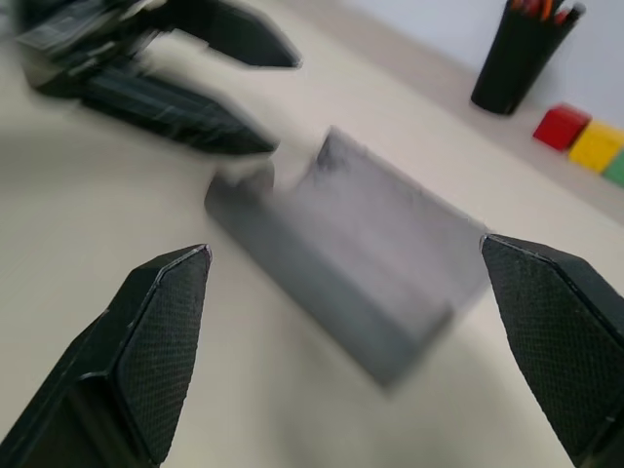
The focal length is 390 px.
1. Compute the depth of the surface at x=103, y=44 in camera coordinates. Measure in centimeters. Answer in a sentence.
Along the camera's viewing axis, the surface at x=103, y=44 is 14.1 cm out.
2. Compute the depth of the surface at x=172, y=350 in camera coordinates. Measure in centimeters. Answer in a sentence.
Along the camera's viewing axis, the surface at x=172, y=350 is 7.5 cm out.
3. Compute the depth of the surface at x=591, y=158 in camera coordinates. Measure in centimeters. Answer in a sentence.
Along the camera's viewing axis, the surface at x=591, y=158 is 42.1 cm out.
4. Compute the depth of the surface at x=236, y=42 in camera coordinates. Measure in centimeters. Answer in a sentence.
Along the camera's viewing axis, the surface at x=236, y=42 is 19.6 cm out.
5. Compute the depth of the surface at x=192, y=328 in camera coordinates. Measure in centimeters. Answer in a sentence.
Along the camera's viewing axis, the surface at x=192, y=328 is 8.7 cm out.
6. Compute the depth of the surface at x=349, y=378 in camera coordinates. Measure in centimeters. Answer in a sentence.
Along the camera's viewing axis, the surface at x=349, y=378 is 18.9 cm out.
